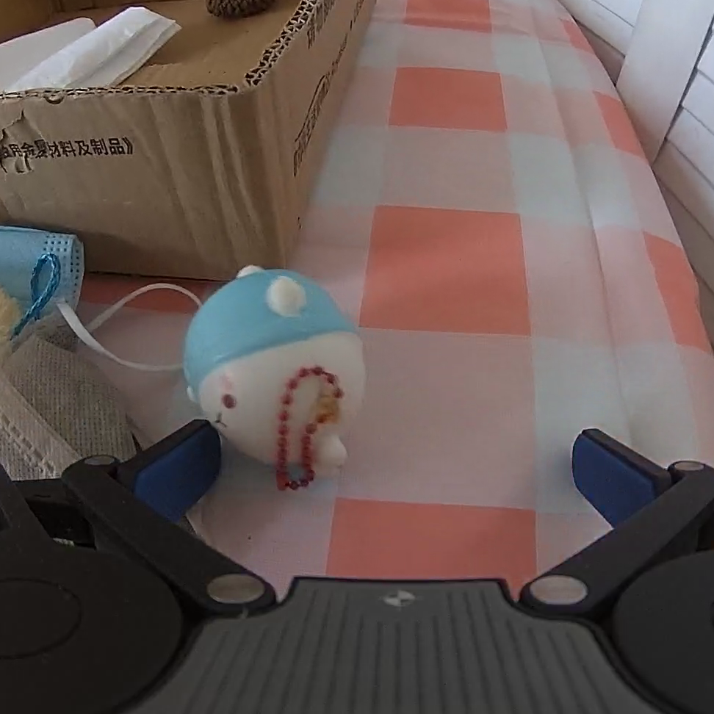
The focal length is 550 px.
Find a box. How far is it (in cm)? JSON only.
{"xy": [186, 170], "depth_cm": 13.5}
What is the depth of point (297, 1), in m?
0.31
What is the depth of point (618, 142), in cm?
24.6
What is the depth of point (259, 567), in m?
0.13
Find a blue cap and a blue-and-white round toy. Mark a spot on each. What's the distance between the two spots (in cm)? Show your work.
Blue cap: at (235, 325), depth ~ 12.3 cm
Blue-and-white round toy: at (272, 352), depth ~ 12.1 cm
Offset across the image ~ 1.1 cm
Depth offset = 12.3 - 12.1 = 0.2 cm
Distance = sqrt(offset across the image**2 + depth offset**2) = sqrt(1.1**2 + 0.2**2) = 1.1 cm
